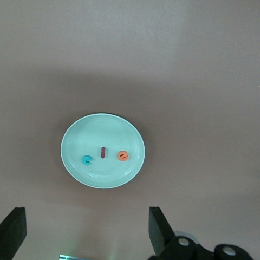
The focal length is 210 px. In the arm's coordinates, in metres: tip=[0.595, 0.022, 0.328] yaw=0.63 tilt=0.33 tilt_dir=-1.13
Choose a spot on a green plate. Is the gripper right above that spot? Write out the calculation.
Green plate: at (103, 138)
Where the gripper would land: (106, 99)
Offset right in the picture: about -0.006 m
Offset up in the picture: about -0.091 m
Picture right, in the arm's axes = (cos(yaw), sin(yaw)) = (cos(0.63), sin(0.63)) = (0.808, 0.589)
Picture up, in the arm's axes = (-sin(yaw), cos(yaw)) = (-0.589, 0.808)
Move = offset right * picture right + offset up * picture up = -0.006 * (0.808, 0.589) + (-0.091) * (-0.589, 0.808) = (0.049, -0.077) m
Goal = tip + move = (0.595, 0.022) + (0.049, -0.077) = (0.644, -0.055) m
Distance to move = sqrt(0.049^2 + (-0.077)^2) = 0.091 m
Lined up (within 0.02 m)? 0.091 >= 0.02, so no
